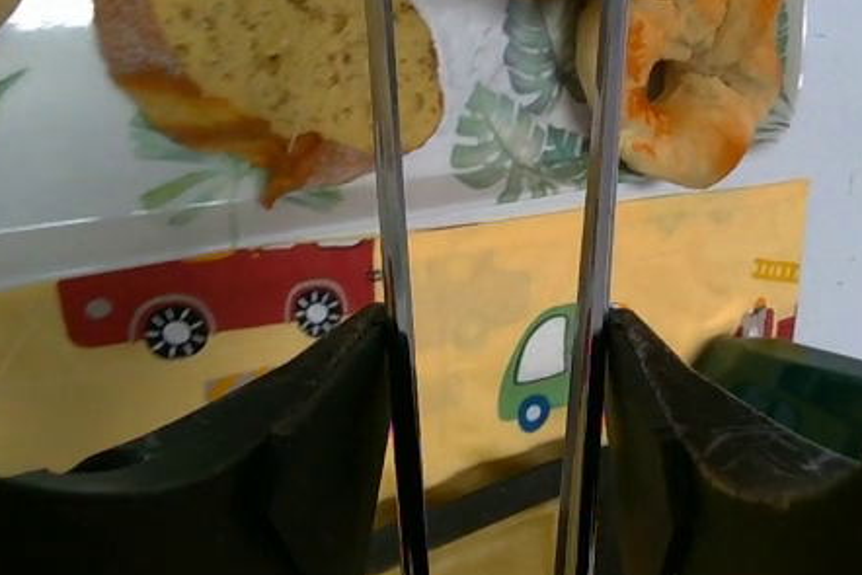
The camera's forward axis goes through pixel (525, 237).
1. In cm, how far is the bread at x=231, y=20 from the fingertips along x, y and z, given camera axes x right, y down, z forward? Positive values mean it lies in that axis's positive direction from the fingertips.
(-7.5, -7.6, 5.9)
